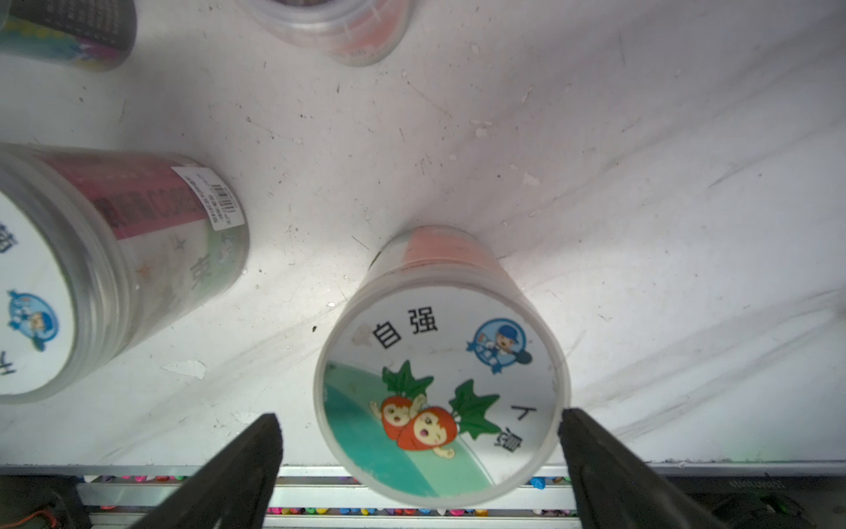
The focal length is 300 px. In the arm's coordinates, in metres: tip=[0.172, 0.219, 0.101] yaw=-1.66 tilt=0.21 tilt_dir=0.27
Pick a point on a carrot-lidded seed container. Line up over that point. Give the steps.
Carrot-lidded seed container: pixel (442, 381)
Going straight down, the gripper lands at: (420, 427)
Gap right in the image ~ 0.007 m
Gap up in the image ~ 0.016 m
Image right, in the arm's axes = (cos(yaw), sin(yaw)) = (cos(-1.66), sin(-1.66)) = (-0.089, -0.996)
Image up, in the arm's axes = (-sin(yaw), cos(yaw)) = (0.996, -0.089)
Move = gap right * image right + gap up * image up = 0.007 * (-0.089, -0.996) + 0.016 * (0.996, -0.089) = (0.015, -0.008) m
New position = tip + move = (0.172, 0.219) + (0.015, -0.008) = (0.187, 0.211) m
Distance to move = sqrt(0.015**2 + (-0.008)**2) = 0.017 m
Already lined up (within 0.02 m)? 0.017 < 0.02, so yes
